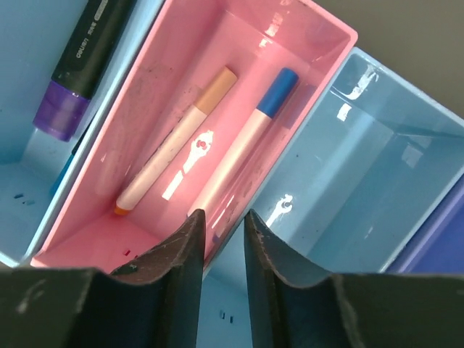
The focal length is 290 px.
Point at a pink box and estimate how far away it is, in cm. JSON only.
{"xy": [257, 38], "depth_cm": 17.8}
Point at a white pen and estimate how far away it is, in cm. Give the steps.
Position in the image: (225, 80)
Opposite edges: (116, 213), (230, 72)
Span in pixels = sqrt((230 - 116)**2 + (213 - 72)**2) = 181 px
Real span ~ 12.2 cm
Distance = focal length * real span / span in pixels = 290 * 12.2 / 181 = 19.5 cm
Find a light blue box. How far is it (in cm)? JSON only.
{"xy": [38, 27], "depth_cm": 15.3}
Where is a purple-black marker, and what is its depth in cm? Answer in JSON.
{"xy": [77, 72], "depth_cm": 17.2}
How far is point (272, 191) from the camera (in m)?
0.20
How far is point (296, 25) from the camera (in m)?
0.13
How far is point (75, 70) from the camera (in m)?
0.17
